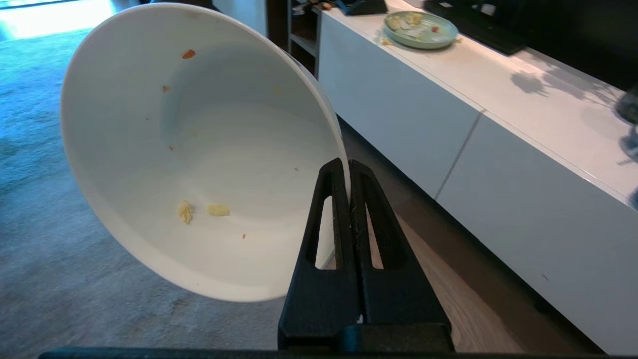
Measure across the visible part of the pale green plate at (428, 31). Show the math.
Real size ≈ 19.3 cm
Opposite edges: (384, 23), (455, 36)
Apparent size = √((455 − 384)² + (36 − 23)²) = 72 px
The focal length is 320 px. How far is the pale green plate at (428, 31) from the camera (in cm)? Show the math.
Depth = focal length × real size ÷ apparent size = 320 × 19.3 ÷ 72 = 85.8 cm
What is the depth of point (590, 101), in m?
0.730
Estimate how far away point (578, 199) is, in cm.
58.7
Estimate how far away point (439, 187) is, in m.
0.869
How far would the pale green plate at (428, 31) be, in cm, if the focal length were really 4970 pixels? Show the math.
Depth = focal length × real size ÷ apparent size = 4970 × 19.3 ÷ 72 = 1332.2 cm
